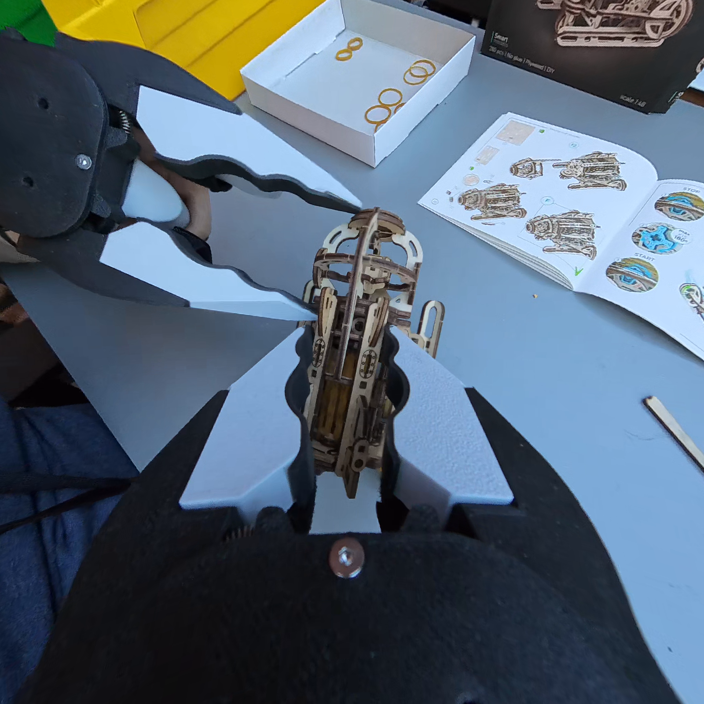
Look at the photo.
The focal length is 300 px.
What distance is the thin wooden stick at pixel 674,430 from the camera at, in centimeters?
19.3
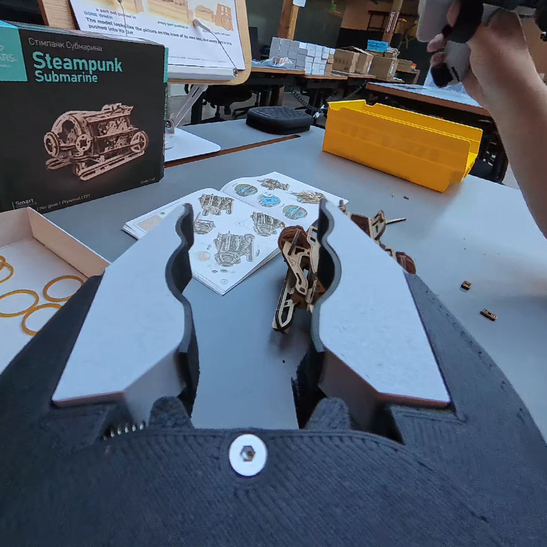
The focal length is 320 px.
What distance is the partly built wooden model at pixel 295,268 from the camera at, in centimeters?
27.4
